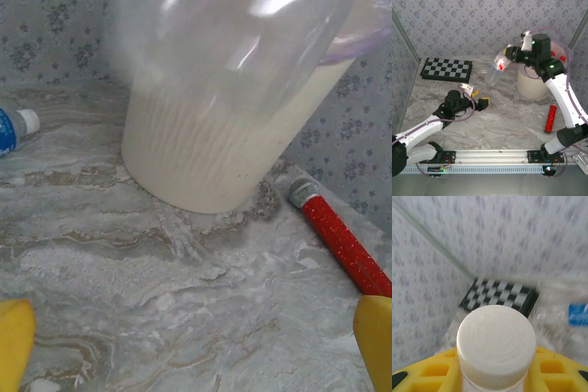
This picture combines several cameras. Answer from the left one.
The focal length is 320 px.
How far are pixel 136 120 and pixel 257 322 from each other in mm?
280

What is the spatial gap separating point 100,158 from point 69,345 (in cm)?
26.5

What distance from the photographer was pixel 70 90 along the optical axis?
0.561 m

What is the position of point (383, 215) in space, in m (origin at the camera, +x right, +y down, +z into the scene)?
(0.393, 0.040, 0.677)

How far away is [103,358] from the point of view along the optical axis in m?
0.273

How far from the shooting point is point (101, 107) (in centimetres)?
55.8

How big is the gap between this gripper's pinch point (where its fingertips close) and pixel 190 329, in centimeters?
25.1

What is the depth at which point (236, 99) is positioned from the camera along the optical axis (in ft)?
1.020

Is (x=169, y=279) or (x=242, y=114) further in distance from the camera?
(x=169, y=279)

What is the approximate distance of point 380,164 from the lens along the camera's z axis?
0.653 metres

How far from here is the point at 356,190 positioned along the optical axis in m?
0.697

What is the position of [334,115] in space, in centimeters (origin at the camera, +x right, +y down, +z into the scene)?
(29.1, -16.9, 67.7)

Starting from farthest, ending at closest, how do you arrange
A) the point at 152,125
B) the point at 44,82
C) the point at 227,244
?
the point at 44,82 > the point at 227,244 > the point at 152,125

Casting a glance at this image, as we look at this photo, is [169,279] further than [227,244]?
No

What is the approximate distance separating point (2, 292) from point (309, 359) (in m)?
0.319

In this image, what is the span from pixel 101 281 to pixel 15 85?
0.385m

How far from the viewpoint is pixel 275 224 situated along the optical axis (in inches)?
19.71

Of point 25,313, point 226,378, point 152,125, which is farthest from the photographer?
point 152,125

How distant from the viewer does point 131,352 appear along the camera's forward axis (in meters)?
0.286

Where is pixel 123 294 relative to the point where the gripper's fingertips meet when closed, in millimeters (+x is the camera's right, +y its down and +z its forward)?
(-72, 65, 230)

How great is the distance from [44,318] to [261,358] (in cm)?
21.6

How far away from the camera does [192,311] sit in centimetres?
33.8

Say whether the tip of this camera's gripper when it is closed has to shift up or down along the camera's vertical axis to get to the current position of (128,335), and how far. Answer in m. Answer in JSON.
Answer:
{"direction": "down", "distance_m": 0.095}

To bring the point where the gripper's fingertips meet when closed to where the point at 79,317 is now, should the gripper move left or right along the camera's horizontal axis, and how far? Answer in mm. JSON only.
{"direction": "left", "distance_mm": 106}

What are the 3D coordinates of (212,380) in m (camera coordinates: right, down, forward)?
(0.015, 0.171, 0.295)

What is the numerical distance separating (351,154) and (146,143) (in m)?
0.480

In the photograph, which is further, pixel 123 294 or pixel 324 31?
pixel 123 294
